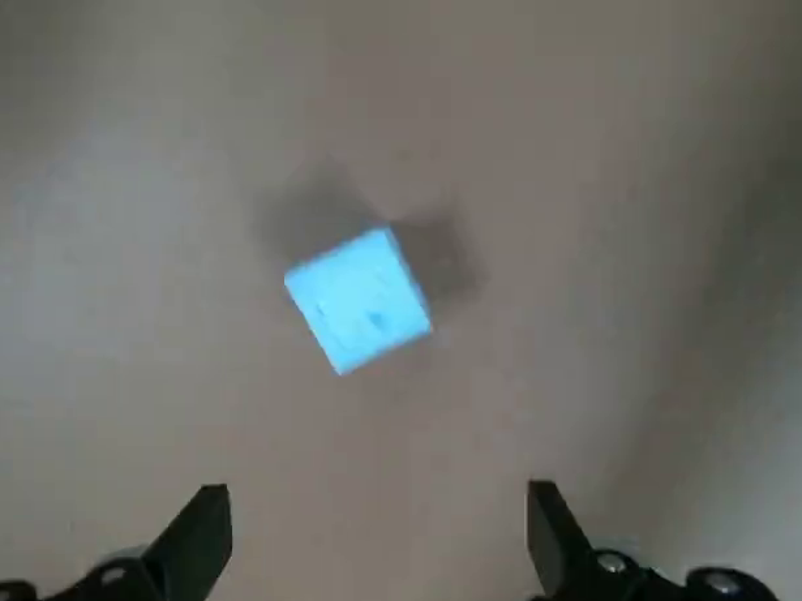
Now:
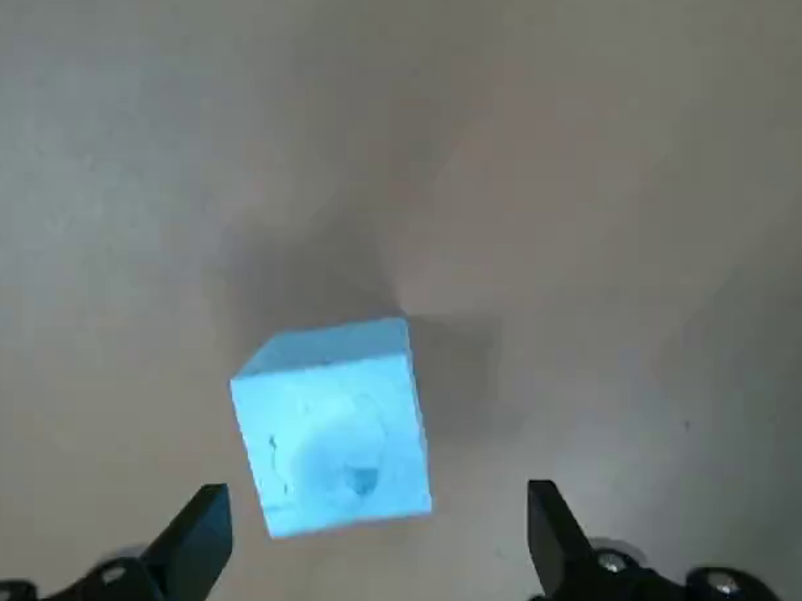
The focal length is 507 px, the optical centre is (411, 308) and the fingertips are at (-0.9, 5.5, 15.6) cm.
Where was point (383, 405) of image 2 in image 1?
[380, 268]
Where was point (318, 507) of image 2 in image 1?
[360, 345]
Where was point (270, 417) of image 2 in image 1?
[316, 295]
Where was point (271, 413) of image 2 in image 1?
[316, 292]
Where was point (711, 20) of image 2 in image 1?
out of view
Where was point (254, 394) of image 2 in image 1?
[302, 282]
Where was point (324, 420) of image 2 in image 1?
[348, 287]
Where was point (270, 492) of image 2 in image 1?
[328, 344]
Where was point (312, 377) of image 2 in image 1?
[335, 262]
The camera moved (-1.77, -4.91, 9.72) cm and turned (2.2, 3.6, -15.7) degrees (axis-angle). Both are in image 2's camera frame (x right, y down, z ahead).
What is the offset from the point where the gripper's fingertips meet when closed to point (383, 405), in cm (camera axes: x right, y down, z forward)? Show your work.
Match in image 1: (380, 268)
Lens distortion: small
Without the rotation = (380, 268) rotated by (-2.2, -3.6, 15.7) degrees = (358, 276)
Shift in y = 276 - 405 = -129 px
Pixels from centre = 276 - 308 = -32 px
Depth = (focal length · move down - pixels from centre · move ahead) / shift = (507 · (-4.91) - (-32) · 9.72) / (-129) = (-2489.37 - (-311.04)) / (-129) = -2178.33 / (-129) = 16.9 cm
Right of the camera = (x - centre x) · depth / focal length = (383 - 411) · 16.9 / 507 = -0.9 cm
Down from the camera = (y - centre y) · depth / focal length = (405 - 308) · 16.9 / 507 = 3.2 cm
From the fingertips = (right, down, depth) - fingertips = (-0.9, 3.2, 16.9) - (-0.9, 5.5, 15.6) = (0.0, -2.3, 1.3) cm
If I closed now, would that point be between the fingertips? no
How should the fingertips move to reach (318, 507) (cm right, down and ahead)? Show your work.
Match in image 1: (360, 345)
Lens distortion: small
Without the rotation = (360, 345) rotated by (-2.2, -3.6, 15.7) degrees = (317, 345)
Shift in y = 345 - 507 = -162 px
Pixels from centre = 345 - 308 = 37 px
Depth = (focal length · move down - pixels from centre · move ahead) / shift = (507 · (-4.91) - 37 · 9.72) / (-162) = (-2489.37 - 359.64) / (-162) = -2849.01 / (-162) = 17.6 cm
Right of the camera = (x - centre x) · depth / focal length = (318 - 411) · 17.6 / 507 = -3.2 cm
Down from the camera = (y - centre y) · depth / focal length = (507 - 308) · 17.6 / 507 = 6.9 cm
From the fingertips = (right, down, depth) - fingertips = (-3.2, 6.9, 17.6) - (-0.9, 5.5, 15.6) = (-2.3, 1.4, 2.0) cm
If I closed now, would that point be between the fingertips? no
